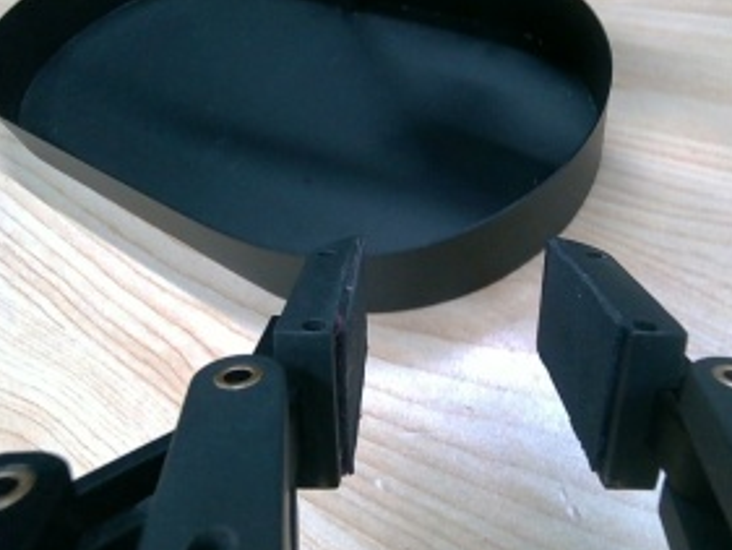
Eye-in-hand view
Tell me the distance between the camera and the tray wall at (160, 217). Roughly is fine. The depth is 8 inches.
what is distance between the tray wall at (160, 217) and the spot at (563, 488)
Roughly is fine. Roughly 6 inches in a straight line.
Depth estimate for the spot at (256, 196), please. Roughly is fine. Its depth is about 8 inches.
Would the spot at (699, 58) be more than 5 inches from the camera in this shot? Yep.
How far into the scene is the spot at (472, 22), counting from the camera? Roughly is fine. That's 9 inches.
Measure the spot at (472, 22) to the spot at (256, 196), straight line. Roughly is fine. ~5 inches
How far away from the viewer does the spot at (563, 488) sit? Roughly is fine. 5 inches or so.
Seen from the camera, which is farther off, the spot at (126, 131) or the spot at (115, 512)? It would be the spot at (126, 131).
